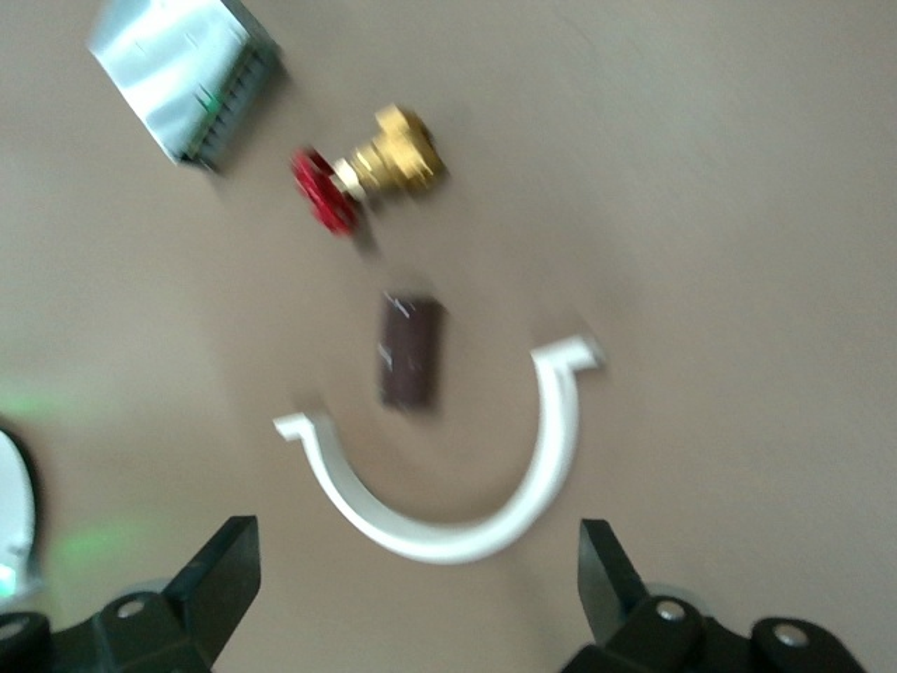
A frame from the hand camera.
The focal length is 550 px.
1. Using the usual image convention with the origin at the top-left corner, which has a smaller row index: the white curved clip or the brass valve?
the brass valve
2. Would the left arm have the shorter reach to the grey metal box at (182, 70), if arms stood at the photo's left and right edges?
yes
